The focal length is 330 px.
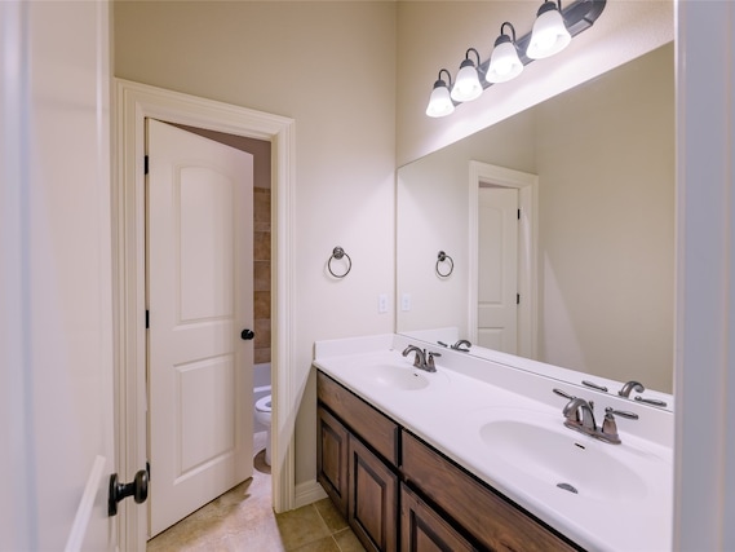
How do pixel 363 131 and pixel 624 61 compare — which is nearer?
pixel 624 61

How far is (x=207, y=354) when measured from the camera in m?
1.75

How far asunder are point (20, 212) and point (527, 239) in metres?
1.49

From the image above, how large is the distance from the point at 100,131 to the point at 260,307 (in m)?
2.91

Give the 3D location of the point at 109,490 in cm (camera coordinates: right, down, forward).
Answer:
(-46, 38, 56)

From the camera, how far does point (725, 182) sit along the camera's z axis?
30 centimetres

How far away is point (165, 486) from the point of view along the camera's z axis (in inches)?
62.5

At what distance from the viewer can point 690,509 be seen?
0.32 m

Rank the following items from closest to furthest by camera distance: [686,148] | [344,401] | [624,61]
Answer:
1. [686,148]
2. [624,61]
3. [344,401]

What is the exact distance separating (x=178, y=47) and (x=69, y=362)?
5.42 ft

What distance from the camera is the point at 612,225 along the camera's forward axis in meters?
1.13

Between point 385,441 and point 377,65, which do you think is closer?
point 385,441

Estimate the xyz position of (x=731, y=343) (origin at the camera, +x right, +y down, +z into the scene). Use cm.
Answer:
(32, 6, 31)

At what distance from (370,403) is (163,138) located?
154 centimetres

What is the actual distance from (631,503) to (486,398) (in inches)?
22.2

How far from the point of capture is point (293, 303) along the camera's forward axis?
175cm

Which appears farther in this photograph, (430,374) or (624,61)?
(430,374)

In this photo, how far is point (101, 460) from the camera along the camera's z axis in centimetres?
54

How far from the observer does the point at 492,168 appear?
61.7 inches

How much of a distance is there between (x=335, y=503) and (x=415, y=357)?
2.79 ft

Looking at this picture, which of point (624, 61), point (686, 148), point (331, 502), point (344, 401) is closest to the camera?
point (686, 148)

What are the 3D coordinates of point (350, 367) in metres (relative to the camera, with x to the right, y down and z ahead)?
(-0.09, 0.47, 1.70)

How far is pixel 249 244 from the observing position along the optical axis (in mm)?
1934
